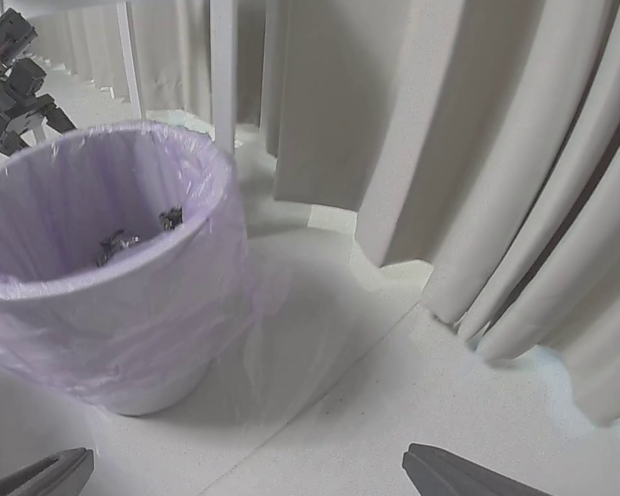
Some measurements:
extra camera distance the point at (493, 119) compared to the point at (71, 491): 0.328 m.
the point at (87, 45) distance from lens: 1.034 m.
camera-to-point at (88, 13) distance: 0.904 m.
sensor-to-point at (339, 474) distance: 0.308 m.
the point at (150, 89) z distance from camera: 0.845 m.
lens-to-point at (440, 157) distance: 0.405 m.
